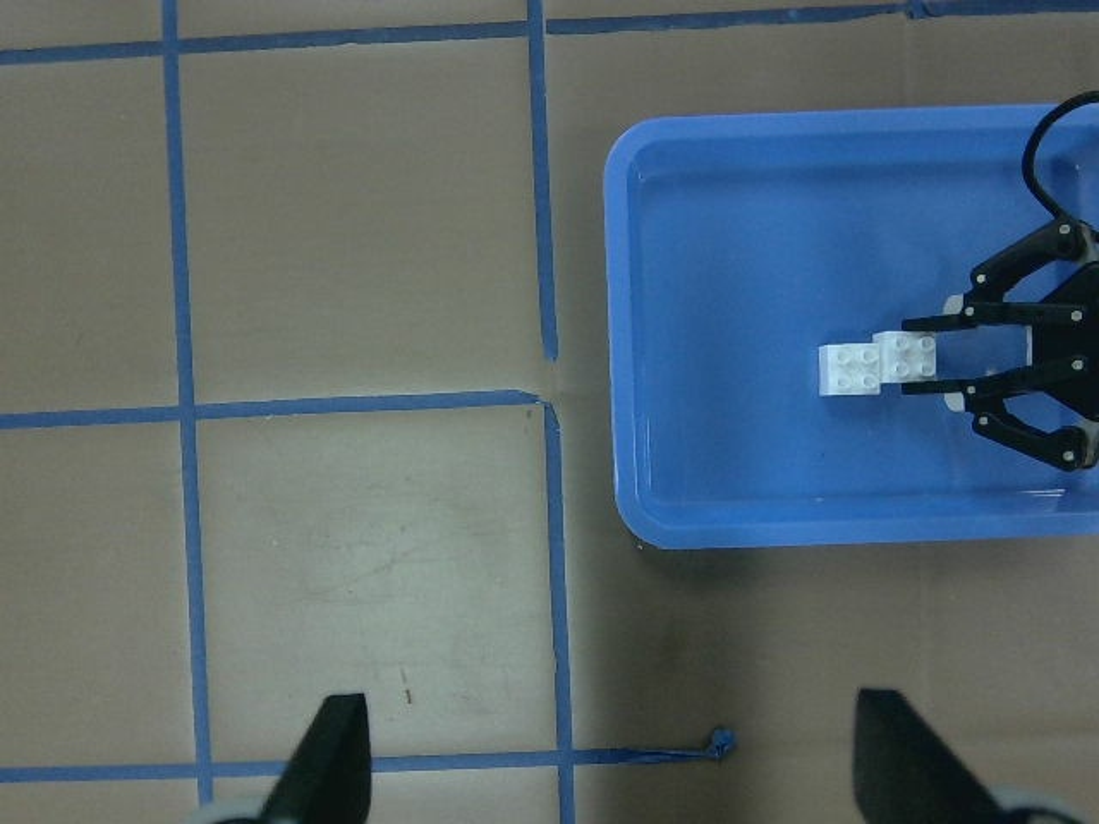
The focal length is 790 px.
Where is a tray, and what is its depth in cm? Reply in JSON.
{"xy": [622, 344], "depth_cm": 48.9}
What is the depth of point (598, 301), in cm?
52.3
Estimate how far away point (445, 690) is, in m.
0.528
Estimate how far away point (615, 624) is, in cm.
52.5
